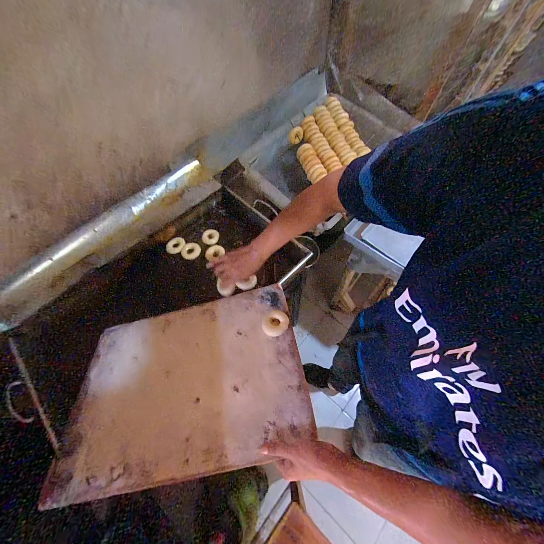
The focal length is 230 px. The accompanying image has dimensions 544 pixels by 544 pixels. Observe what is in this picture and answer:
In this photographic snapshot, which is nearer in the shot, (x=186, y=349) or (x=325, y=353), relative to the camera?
(x=186, y=349)

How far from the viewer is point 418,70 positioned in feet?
3.215

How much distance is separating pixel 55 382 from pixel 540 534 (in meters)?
1.003

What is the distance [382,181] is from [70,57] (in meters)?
0.752

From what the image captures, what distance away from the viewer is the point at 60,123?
624mm

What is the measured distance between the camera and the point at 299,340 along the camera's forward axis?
1505 millimetres

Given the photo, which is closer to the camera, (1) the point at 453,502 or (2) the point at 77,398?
(1) the point at 453,502

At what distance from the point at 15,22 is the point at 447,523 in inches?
44.40

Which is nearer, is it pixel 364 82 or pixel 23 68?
pixel 23 68

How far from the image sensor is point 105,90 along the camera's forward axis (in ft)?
2.060

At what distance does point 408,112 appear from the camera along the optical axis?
1.092 m

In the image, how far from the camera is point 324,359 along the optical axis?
1.467 meters

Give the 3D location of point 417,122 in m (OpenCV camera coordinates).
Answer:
(0.692, -0.708, 1.113)

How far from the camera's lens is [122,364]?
0.664 m

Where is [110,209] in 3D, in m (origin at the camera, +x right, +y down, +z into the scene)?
(-0.558, -0.215, 0.811)

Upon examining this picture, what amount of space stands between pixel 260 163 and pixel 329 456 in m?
1.076

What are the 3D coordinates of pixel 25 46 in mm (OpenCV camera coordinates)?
(-524, -478, 498)

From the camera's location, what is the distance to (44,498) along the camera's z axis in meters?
0.478

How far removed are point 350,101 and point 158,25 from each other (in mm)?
937

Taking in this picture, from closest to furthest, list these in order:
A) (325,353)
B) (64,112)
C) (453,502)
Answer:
(453,502) < (64,112) < (325,353)

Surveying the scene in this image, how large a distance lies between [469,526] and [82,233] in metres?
1.107

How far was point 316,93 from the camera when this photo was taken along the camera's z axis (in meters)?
1.185

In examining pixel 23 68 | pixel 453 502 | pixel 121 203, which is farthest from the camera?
pixel 121 203
